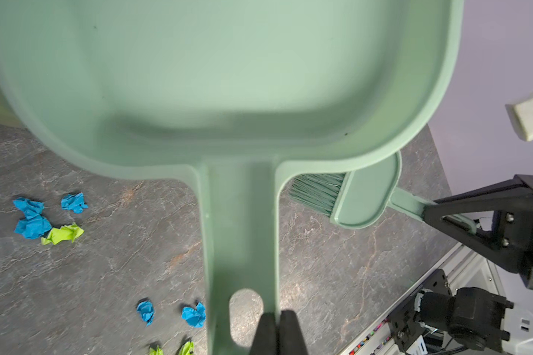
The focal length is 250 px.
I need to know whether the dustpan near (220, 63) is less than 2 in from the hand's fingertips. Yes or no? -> No
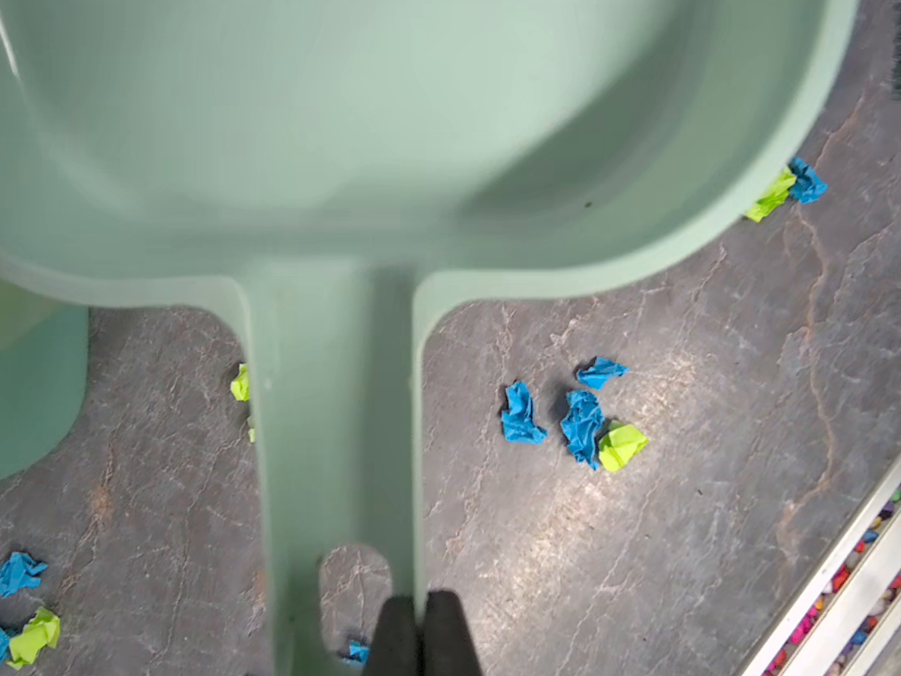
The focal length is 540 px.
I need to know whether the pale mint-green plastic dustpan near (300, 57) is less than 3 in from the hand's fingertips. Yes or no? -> No
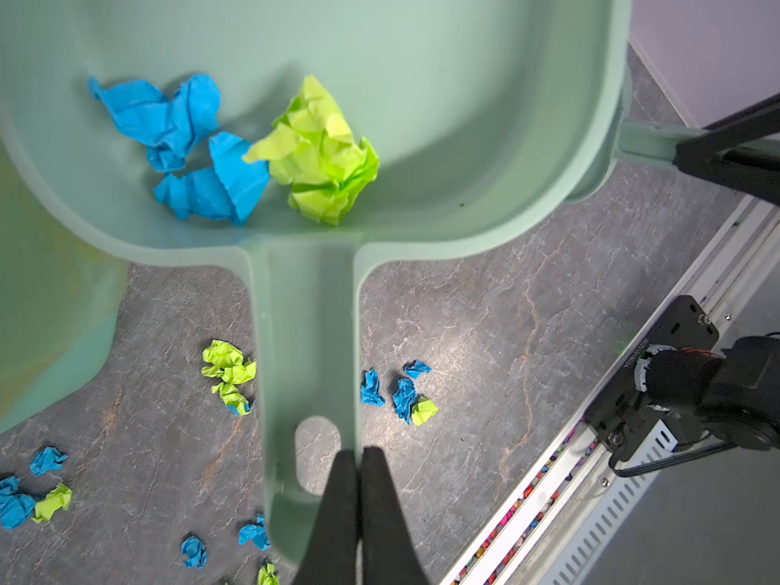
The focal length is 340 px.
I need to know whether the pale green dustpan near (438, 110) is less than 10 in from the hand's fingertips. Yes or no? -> Yes
